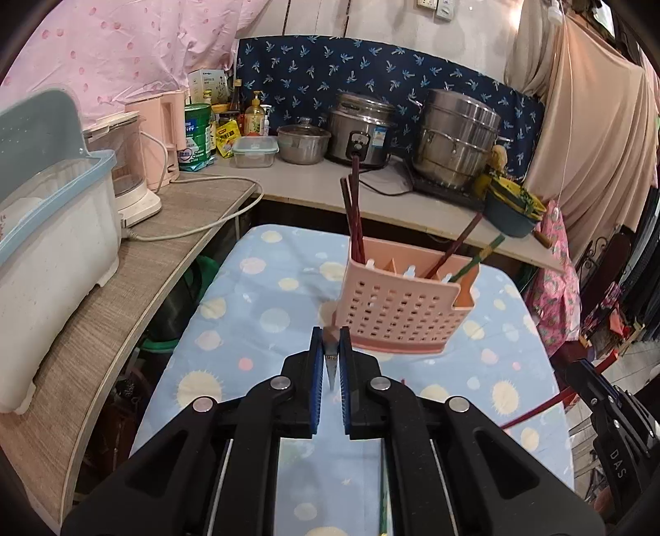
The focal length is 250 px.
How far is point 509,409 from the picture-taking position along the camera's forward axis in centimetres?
28.1

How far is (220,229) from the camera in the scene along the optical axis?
648 millimetres

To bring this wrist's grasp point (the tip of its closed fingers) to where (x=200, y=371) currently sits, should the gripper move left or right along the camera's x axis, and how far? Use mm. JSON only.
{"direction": "left", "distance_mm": 173}

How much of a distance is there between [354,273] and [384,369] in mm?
153

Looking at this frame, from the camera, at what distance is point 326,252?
1.705ft

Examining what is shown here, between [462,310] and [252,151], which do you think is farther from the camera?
[252,151]

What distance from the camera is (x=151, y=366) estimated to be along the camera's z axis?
0.453 meters

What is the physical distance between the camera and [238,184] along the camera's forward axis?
574mm

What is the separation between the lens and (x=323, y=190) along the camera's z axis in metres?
0.666

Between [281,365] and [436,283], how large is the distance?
8.80 inches

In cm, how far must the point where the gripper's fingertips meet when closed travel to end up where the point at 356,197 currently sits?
19.5

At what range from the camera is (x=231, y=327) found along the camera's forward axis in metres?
0.347

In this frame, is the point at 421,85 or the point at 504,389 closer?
the point at 504,389

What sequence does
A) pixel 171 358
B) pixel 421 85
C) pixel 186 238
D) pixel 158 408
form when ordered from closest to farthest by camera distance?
1. pixel 158 408
2. pixel 171 358
3. pixel 186 238
4. pixel 421 85

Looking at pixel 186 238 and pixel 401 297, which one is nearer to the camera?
pixel 401 297

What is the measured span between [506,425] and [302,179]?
0.750 metres

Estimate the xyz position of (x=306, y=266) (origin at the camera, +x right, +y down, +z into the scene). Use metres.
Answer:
(-0.046, -0.001, 0.477)

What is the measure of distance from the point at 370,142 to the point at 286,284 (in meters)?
0.606

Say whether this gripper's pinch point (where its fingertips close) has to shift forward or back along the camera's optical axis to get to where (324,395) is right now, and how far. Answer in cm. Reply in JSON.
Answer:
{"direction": "forward", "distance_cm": 16.3}

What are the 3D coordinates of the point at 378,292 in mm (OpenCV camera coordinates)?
(55, 30, 290)

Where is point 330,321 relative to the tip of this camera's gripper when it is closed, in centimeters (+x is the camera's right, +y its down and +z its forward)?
(-0.1, 5.0, 25.7)

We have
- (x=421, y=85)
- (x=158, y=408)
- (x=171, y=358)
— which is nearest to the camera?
(x=158, y=408)

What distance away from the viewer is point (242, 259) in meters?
0.463

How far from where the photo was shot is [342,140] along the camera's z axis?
79.1 cm

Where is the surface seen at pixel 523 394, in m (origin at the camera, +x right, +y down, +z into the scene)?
(0.330, 0.219, 0.300)

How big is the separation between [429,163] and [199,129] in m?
0.728

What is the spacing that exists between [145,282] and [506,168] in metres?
1.310
